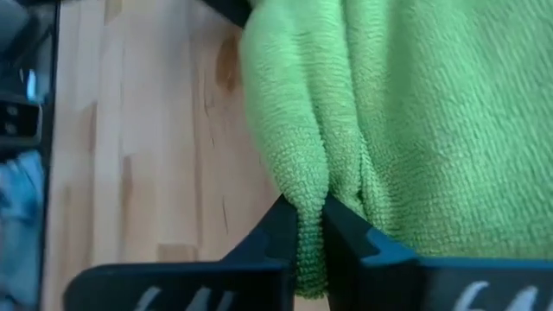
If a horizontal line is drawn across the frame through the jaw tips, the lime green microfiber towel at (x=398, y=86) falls above it.
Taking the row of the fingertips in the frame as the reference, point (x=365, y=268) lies below it.
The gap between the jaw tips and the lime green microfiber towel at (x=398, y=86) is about 58 mm.
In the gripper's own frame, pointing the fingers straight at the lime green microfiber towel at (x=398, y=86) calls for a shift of 35 mm right and 43 mm up.
